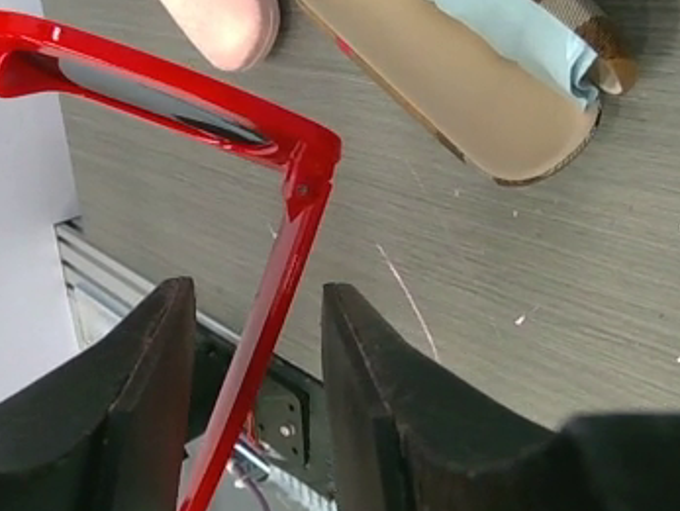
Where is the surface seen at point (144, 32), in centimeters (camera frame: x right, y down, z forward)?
(-14.9, -16.9, 56.4)

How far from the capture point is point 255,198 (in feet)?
1.761

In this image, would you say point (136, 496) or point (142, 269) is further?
point (142, 269)

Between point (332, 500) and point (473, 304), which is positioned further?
point (332, 500)

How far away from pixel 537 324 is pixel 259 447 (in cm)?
32.5

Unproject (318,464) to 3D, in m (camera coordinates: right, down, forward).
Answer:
(-0.017, 0.156, 0.587)

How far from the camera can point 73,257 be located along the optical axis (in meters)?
0.819

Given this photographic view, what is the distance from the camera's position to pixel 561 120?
0.322 metres

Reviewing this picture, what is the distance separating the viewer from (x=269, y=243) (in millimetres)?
543

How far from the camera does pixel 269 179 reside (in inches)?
20.32

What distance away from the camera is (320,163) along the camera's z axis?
0.135 metres

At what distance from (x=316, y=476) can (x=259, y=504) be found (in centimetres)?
12.0

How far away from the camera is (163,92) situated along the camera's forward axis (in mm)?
130

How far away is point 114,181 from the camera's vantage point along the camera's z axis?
689 millimetres

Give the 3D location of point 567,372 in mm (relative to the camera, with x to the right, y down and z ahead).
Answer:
(111, 57, 396)

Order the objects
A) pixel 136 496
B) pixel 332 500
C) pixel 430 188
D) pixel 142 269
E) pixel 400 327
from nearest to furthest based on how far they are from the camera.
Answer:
1. pixel 136 496
2. pixel 430 188
3. pixel 400 327
4. pixel 332 500
5. pixel 142 269

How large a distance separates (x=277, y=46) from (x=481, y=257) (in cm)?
17.8

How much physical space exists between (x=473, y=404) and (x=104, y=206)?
68.2cm

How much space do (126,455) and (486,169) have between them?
10.30 inches

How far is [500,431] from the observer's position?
0.257 ft

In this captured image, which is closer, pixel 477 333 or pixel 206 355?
pixel 477 333

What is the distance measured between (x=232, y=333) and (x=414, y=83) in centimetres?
34.0

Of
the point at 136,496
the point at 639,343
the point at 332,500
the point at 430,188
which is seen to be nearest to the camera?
the point at 136,496
